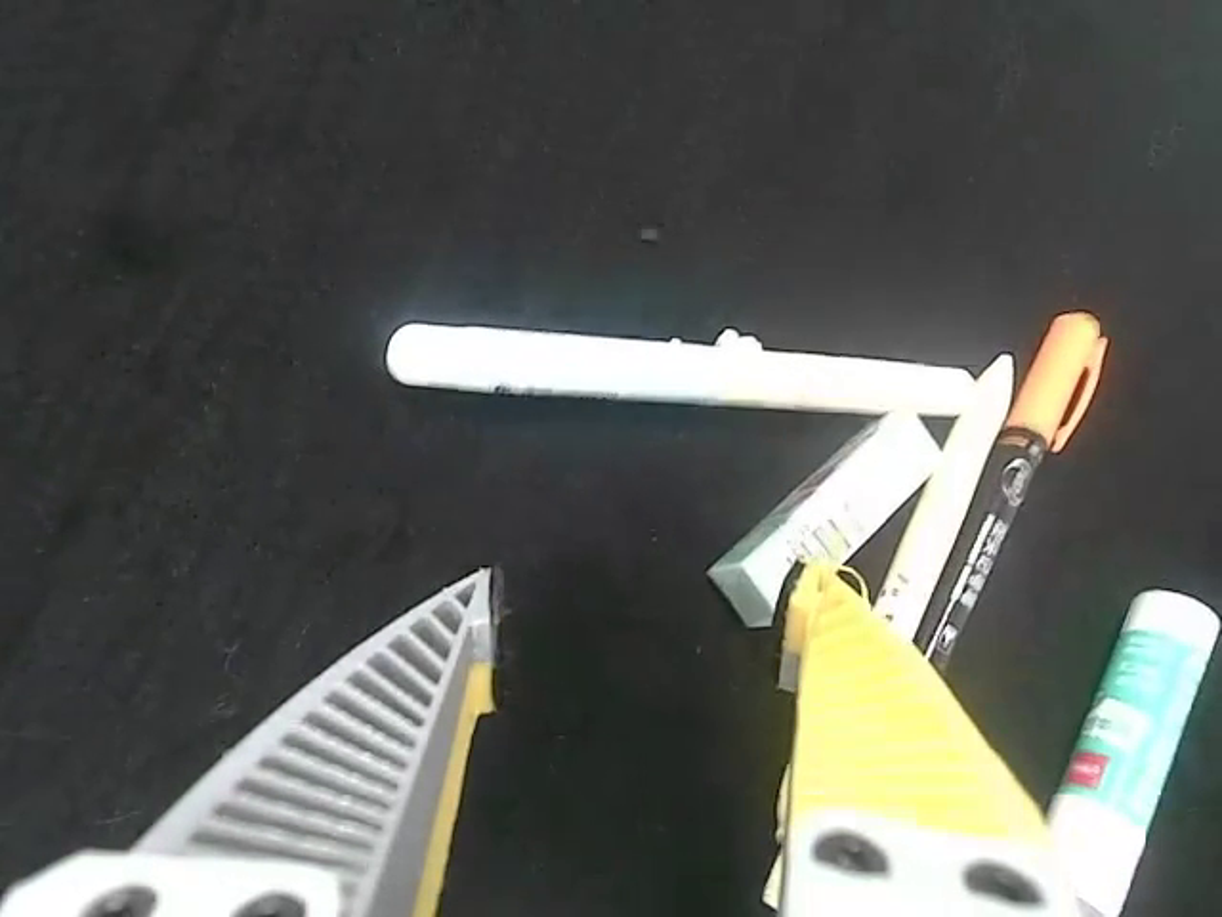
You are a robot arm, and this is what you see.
Q1. How much is the width of the small white box at (842, 505)? Round it.
A1. 2 centimeters

Q2. Which is closer to the camera if you compare the orange marker at (1062, 377) and the small white box at (842, 505)?
A2. The small white box

Q3. What size is the small white box at (842, 505) along its longest edge? Round it.
A3. 6 centimeters

